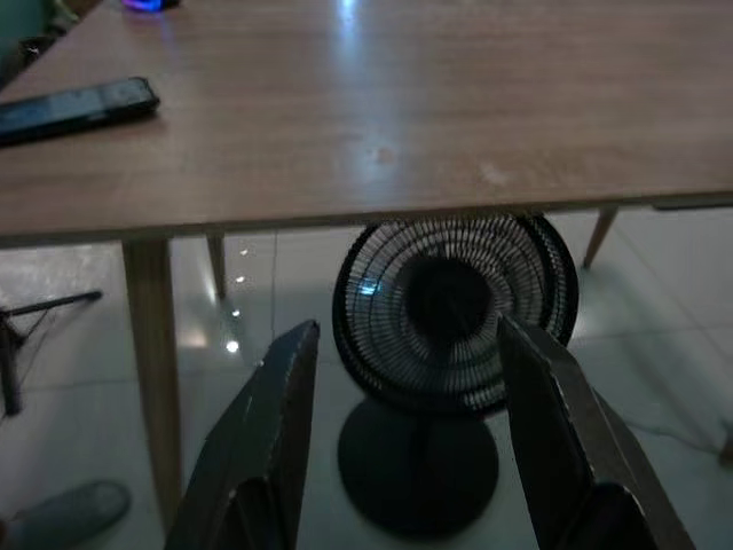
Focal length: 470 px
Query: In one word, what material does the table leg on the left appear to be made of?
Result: Wood
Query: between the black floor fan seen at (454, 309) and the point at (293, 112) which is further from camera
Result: The more distant is the black floor fan seen at (454, 309).
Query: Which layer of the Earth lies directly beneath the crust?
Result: The mantle
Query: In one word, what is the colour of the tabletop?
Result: Brown
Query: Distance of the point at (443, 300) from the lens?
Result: 619 mm, roughly.
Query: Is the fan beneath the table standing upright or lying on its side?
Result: The fan is standing upright on its base.
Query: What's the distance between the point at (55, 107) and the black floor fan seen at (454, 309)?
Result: Approximately 478 mm.
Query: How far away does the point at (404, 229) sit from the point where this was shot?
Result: 603 mm.
